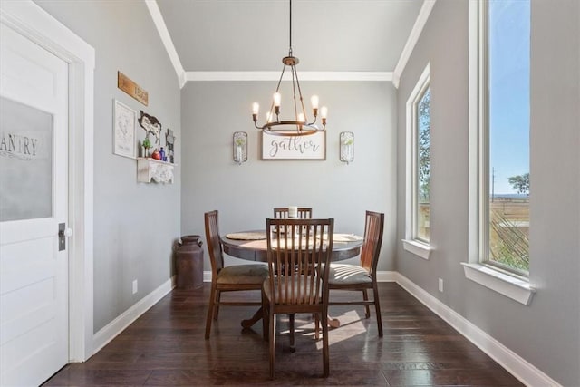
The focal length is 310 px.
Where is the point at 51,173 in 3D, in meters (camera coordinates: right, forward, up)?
(-1.46, 1.91, 0.12)

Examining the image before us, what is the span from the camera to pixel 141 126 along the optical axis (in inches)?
115

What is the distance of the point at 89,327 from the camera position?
2.12 m

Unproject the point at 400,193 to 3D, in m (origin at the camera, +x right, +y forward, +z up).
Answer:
(1.38, 3.94, 0.00)

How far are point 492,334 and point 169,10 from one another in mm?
3937

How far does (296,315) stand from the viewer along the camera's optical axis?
289cm

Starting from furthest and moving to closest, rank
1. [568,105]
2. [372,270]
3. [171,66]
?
[171,66]
[372,270]
[568,105]

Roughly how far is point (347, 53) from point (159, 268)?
321 centimetres

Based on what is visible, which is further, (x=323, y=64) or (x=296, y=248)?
(x=323, y=64)

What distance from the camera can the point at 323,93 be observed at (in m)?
4.00

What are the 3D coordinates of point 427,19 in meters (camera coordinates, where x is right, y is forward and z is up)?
(1.38, 3.13, 1.74)

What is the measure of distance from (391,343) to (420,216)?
1.70 meters

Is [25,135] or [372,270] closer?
[25,135]

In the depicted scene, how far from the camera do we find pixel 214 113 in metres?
4.01

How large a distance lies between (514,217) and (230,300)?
266 cm

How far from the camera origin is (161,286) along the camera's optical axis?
133 inches

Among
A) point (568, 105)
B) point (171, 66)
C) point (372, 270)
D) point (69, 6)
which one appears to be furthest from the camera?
point (171, 66)

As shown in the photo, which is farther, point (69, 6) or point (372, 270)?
point (372, 270)

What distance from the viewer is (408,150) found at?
12.3 feet

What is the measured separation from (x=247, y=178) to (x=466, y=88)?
2556 millimetres

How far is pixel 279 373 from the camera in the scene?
193 cm

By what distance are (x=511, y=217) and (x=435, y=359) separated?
109cm

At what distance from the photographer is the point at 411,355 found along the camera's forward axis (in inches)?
84.9
